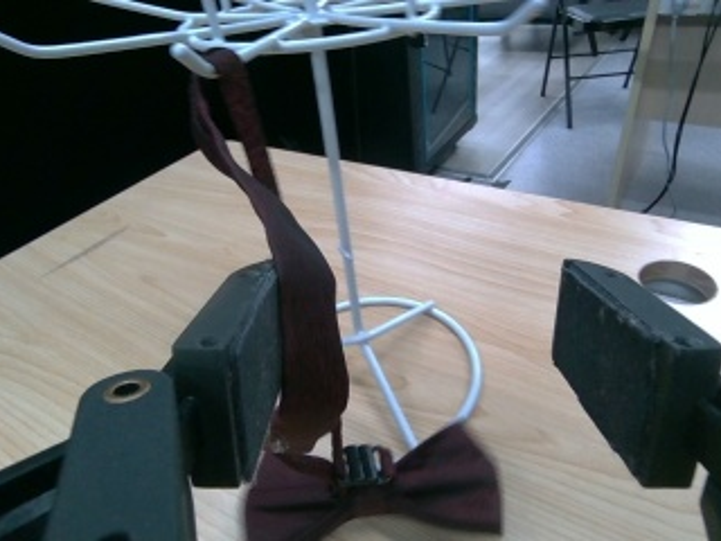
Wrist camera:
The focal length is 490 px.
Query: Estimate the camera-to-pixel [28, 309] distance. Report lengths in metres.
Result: Roughly 0.41 m.
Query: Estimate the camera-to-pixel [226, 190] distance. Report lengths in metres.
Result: Roughly 0.54 m.
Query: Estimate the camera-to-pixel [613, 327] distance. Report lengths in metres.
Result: Roughly 0.08 m.
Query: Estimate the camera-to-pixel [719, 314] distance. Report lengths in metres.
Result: Roughly 0.31 m.
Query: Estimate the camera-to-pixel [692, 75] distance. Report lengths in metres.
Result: Roughly 1.18 m.
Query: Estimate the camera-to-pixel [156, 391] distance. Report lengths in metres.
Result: Roughly 0.07 m.
